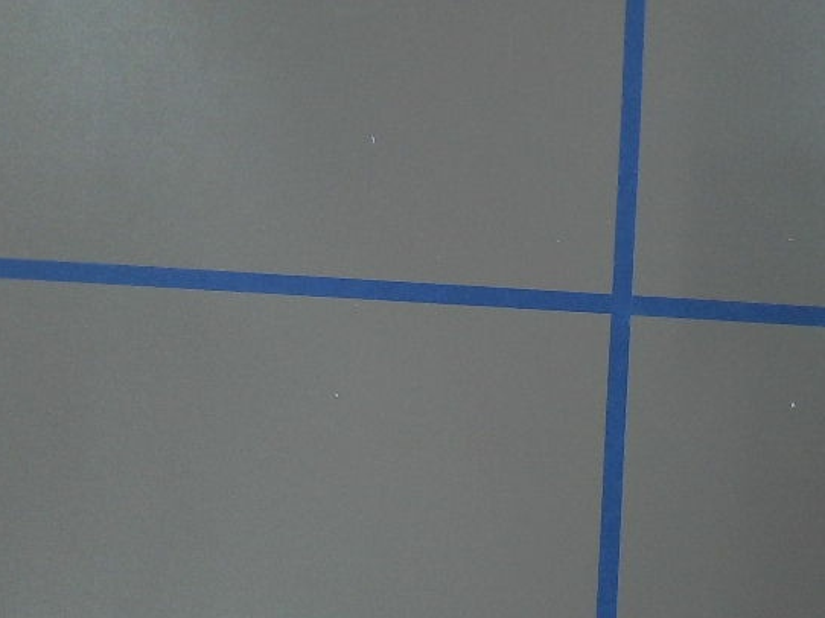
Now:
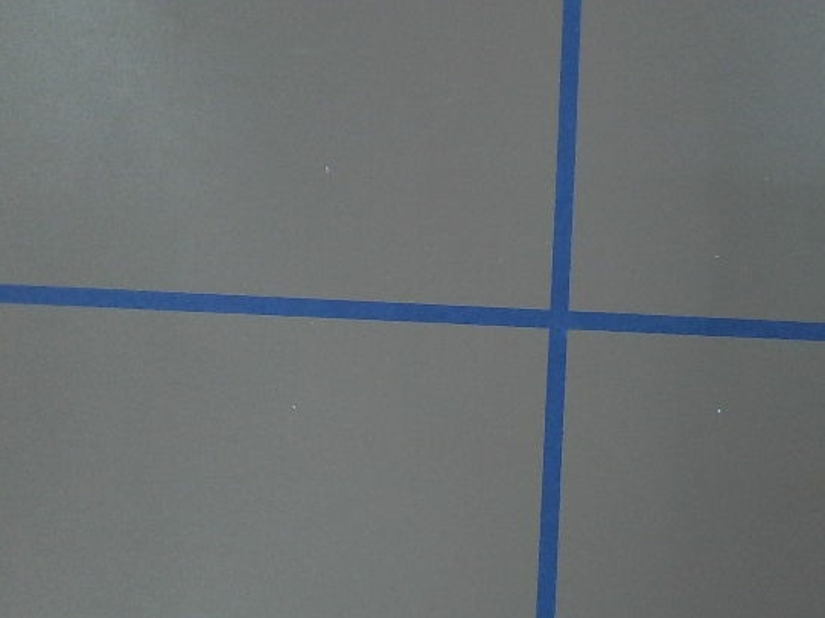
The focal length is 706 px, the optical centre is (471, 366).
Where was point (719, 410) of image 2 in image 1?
[790, 403]
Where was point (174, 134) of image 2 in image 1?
[209, 100]
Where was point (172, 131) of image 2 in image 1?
[208, 96]
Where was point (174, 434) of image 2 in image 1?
[208, 423]
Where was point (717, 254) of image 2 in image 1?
[791, 237]
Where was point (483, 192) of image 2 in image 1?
[541, 166]
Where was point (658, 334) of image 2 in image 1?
[726, 321]
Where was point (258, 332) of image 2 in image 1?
[298, 314]
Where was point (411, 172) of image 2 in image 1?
[465, 144]
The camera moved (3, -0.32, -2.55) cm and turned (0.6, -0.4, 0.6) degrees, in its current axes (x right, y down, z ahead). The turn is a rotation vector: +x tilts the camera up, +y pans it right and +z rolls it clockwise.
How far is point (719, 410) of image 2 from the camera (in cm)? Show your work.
Match in image 1: (790, 403)
Lens distortion: small
Corrected for the turn = (790, 403) rotated by (-0.6, 0.4, -0.6) degrees = (797, 407)
Parallax in x = 797 - 719 = 78 px
Pixels from centre = 797 - 471 = 326 px
Depth = (focal length * move right - pixels from centre * move ahead) / parallax = (706 * 3 - 326 * (-2.55)) / 78 = (2118 - (-831.3)) / 78 = 2949.3 / 78 = 37.8 cm
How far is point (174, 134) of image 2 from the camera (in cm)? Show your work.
Match in image 1: (209, 100)
Lens distortion: small
Corrected for the turn = (209, 100) rotated by (-0.6, 0.4, -0.6) degrees = (213, 112)
Parallax in x = 213 - 174 = 39 px
Pixels from centre = 213 - 471 = -258 px
Depth = (focal length * move right - pixels from centre * move ahead) / parallax = (706 * 3 - (-258) * (-2.55)) / 39 = (2118 - 657.9) / 39 = 1460.1 / 39 = 37.4 cm
